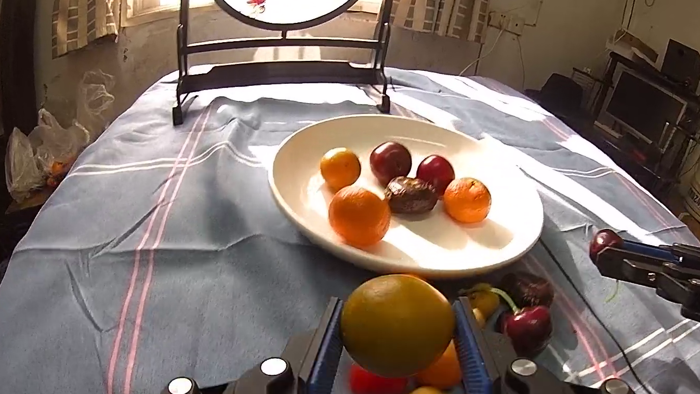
> If this photo were rotated a quarter turn clockwise, which part would the white plate located at column 521, row 219 end up in, bottom or top? Return JSON.
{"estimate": "bottom"}
> Where, right or left, would the white plate located at column 521, row 219 be in a left-right mirrored copy of the picture? Return JSON.
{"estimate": "left"}
